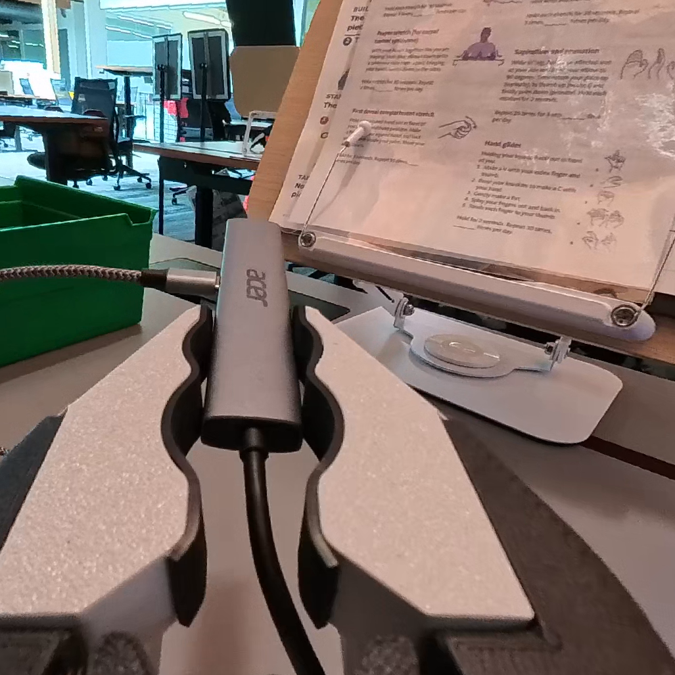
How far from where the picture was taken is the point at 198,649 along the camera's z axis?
0.19 metres

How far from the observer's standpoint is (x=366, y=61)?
401mm

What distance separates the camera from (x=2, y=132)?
9.666 feet

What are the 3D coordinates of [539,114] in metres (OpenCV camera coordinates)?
(0.116, -0.133, 0.352)

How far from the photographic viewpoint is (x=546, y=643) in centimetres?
6.4

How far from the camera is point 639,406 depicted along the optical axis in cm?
45.2

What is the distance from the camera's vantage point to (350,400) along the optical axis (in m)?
0.10

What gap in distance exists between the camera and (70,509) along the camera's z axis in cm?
6.9

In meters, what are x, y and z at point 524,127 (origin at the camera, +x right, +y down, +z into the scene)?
(0.108, -0.127, 0.354)

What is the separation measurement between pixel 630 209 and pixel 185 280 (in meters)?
0.27

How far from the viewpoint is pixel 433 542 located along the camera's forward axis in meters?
0.07

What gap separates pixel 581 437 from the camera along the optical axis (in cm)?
38.2

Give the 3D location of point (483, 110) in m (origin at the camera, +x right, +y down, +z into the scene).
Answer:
(0.087, -0.143, 0.365)
